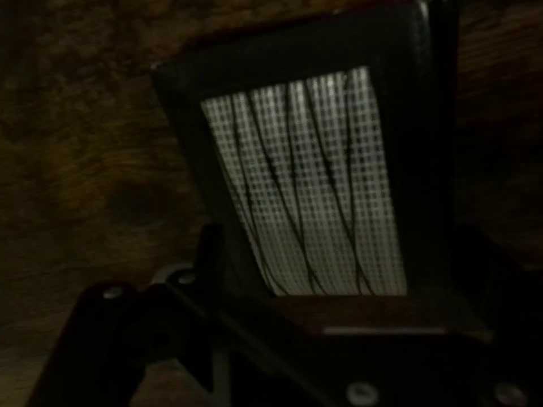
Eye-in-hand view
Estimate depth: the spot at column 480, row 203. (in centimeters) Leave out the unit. 16.9
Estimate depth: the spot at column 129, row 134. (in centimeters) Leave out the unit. 17.0
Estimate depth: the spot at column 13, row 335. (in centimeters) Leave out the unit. 25.6
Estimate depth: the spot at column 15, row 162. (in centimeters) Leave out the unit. 18.4
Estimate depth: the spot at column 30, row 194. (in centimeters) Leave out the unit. 19.3
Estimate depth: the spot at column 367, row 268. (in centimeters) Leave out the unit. 15.9
